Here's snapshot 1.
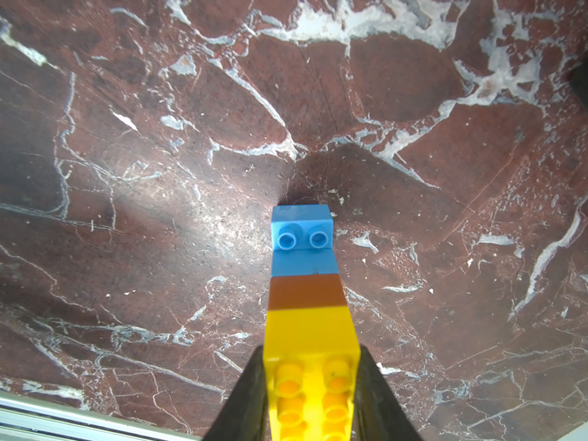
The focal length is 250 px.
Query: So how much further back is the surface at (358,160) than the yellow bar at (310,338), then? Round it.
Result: 8 centimeters behind.
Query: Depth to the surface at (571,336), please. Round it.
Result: Roughly 25 centimeters from the viewpoint.
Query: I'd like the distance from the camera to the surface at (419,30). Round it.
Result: 14 centimeters from the camera.
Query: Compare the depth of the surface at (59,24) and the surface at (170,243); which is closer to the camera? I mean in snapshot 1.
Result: The surface at (59,24) is closest.
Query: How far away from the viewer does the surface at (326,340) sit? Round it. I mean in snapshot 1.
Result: Its depth is about 9 centimeters.
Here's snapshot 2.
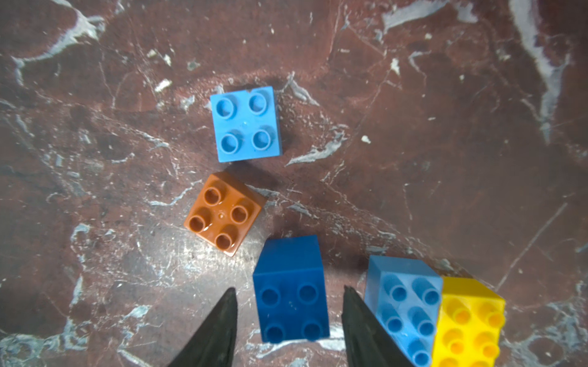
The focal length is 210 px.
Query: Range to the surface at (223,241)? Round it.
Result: Roughly 11 centimeters.
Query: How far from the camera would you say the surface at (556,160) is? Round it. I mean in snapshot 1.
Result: It's roughly 17 centimeters from the lens.
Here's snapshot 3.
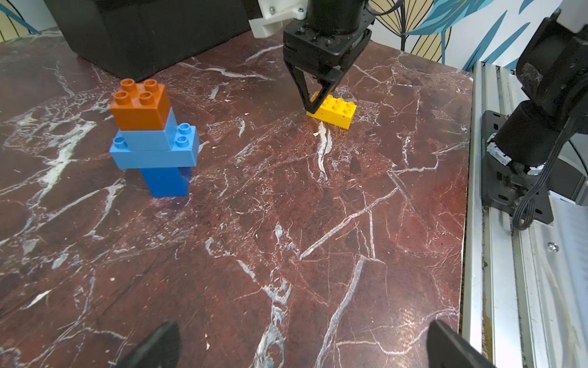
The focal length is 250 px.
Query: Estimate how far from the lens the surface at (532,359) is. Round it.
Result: I'd say 19 centimeters.
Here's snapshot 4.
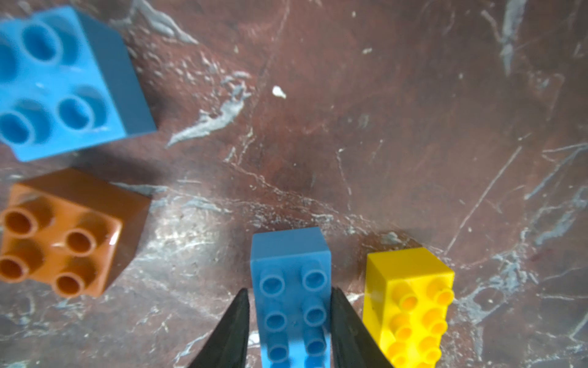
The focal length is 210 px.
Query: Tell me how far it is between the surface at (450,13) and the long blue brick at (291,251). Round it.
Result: ~11 centimeters
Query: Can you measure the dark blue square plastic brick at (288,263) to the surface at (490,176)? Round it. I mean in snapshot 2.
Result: Around 12 centimeters, point to point.
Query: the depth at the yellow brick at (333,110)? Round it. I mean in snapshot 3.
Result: Somewhere near 35 centimeters.
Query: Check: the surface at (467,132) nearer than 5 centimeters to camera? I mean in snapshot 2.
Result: No
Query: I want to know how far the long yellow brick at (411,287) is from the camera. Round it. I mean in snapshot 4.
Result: Around 9 centimeters.
